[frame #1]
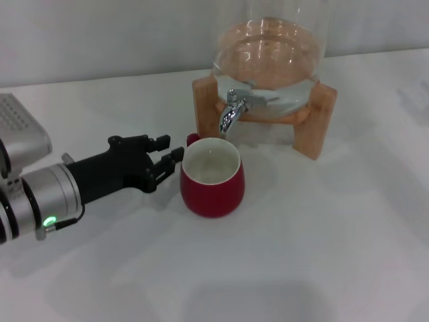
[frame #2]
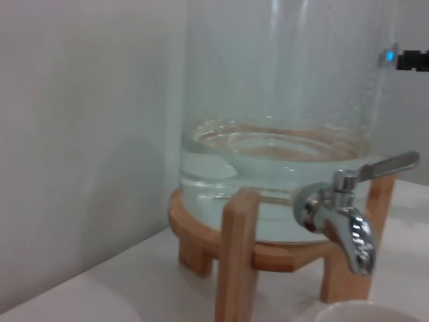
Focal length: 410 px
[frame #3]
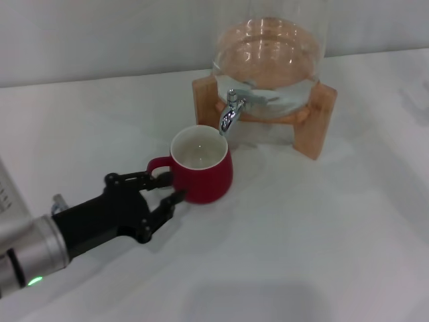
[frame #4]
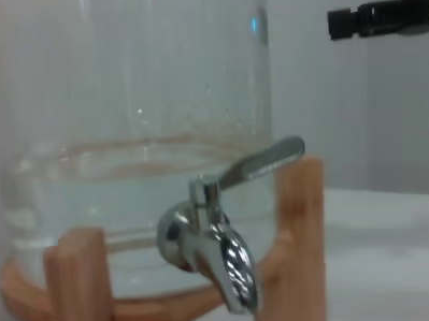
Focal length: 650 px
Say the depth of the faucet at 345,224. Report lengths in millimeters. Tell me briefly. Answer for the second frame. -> Depth: 235 millimeters.
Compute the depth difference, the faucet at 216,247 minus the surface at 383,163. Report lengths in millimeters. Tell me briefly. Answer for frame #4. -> Roughly -776 millimeters.
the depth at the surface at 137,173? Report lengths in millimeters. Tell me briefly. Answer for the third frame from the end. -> The depth is 446 millimeters.
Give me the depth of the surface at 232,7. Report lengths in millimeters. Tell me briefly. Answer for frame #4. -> I'd say 320 millimeters.
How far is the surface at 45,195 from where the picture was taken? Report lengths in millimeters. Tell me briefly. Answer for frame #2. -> Roughly 360 millimeters from the viewpoint.
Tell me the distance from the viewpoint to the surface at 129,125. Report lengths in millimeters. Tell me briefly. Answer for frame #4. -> I'd say 322 millimeters.
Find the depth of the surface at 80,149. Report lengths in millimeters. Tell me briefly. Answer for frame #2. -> Close to 378 millimeters.
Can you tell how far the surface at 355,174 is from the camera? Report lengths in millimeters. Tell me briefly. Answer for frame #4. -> Roughly 1041 millimeters from the viewpoint.
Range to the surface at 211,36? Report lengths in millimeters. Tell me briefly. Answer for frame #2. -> The surface at 211,36 sits about 291 millimeters away.
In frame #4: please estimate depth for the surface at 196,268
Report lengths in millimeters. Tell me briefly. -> It's about 284 millimeters away.
